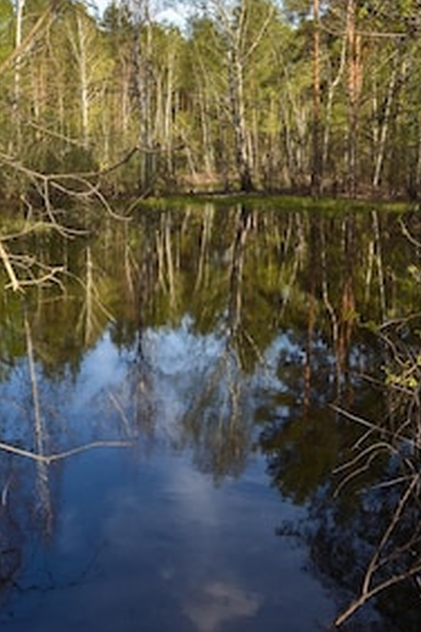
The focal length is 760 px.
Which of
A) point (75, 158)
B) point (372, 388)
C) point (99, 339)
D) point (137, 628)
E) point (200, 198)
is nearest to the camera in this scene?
point (137, 628)

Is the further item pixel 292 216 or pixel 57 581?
pixel 292 216

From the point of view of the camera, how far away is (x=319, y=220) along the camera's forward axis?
80.2 feet

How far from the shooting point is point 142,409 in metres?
8.37

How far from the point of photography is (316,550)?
17.9ft

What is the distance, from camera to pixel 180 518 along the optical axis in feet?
19.7

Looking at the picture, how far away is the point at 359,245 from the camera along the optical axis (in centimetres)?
1885

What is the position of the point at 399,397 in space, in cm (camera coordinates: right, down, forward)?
(182, 77, 736)

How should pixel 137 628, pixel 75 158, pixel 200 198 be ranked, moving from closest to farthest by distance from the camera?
pixel 137 628 → pixel 75 158 → pixel 200 198

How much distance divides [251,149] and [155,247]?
887 inches

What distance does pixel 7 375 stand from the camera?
922 cm

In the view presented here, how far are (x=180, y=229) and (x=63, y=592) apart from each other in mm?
18627

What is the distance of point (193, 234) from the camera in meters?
22.0

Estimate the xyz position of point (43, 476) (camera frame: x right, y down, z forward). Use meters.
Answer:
(-1.43, 1.35, 6.61)

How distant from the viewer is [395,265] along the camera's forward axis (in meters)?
15.2

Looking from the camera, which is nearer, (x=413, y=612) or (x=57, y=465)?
(x=413, y=612)

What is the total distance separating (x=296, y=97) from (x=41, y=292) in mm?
28216

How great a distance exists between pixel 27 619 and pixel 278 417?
12.3 feet

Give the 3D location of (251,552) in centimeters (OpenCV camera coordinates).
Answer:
(29, 165, 552)

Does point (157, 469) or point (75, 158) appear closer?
point (157, 469)

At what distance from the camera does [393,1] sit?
680 centimetres

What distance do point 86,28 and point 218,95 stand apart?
832 cm

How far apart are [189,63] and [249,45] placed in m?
12.7
